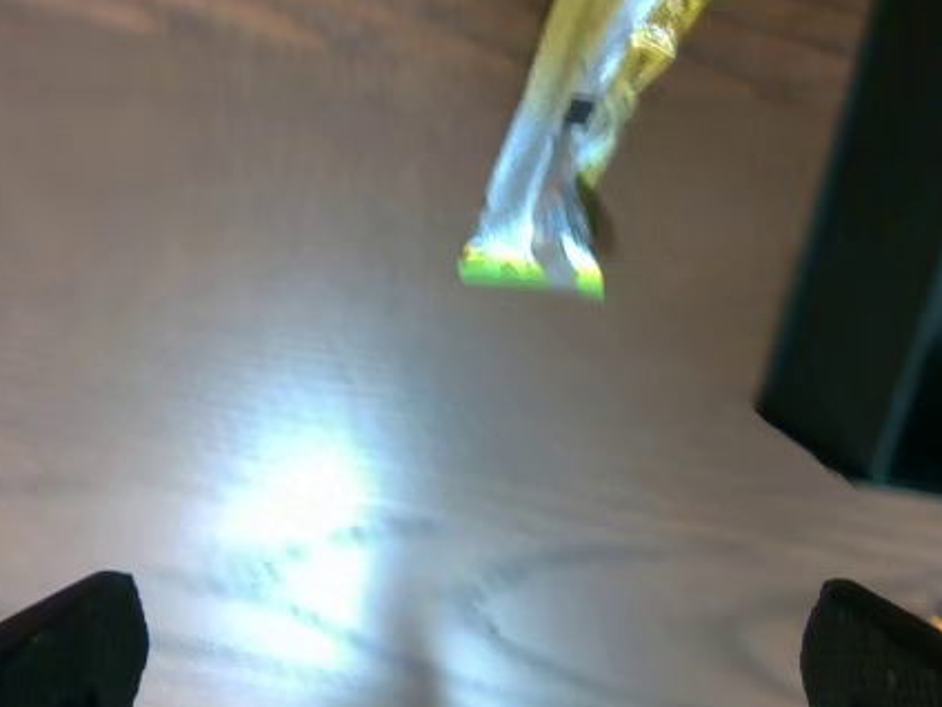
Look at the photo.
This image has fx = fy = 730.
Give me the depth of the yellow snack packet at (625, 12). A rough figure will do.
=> 232 mm.
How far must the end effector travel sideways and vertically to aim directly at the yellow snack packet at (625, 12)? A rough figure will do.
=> Right by 51 mm / up by 70 mm.
